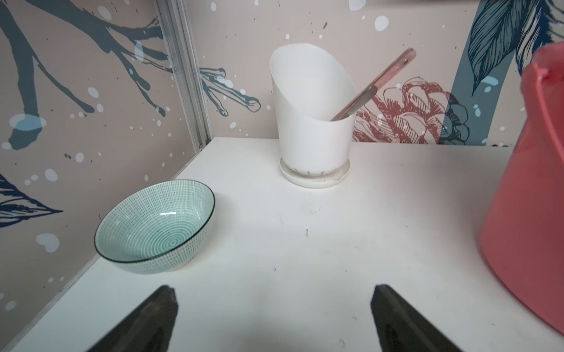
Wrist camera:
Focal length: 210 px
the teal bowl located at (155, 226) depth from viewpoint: 252 millimetres.
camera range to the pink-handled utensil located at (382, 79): 255 millimetres.
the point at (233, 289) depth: 212 millimetres.
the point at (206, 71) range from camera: 483 millimetres.
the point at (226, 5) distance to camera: 414 millimetres.
